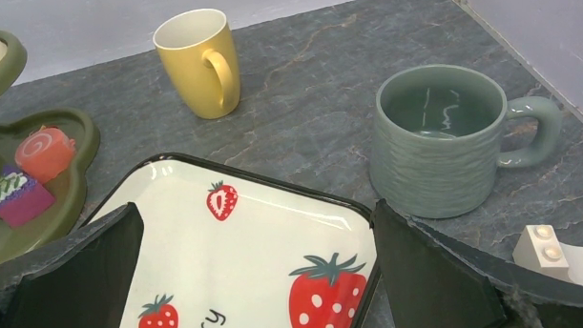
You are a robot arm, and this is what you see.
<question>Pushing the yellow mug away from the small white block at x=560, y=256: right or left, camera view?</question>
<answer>Left</answer>
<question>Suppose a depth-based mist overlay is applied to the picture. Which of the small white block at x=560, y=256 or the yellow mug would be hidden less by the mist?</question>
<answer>The small white block</answer>
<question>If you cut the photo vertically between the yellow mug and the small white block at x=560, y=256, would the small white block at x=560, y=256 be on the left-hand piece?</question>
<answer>No</answer>
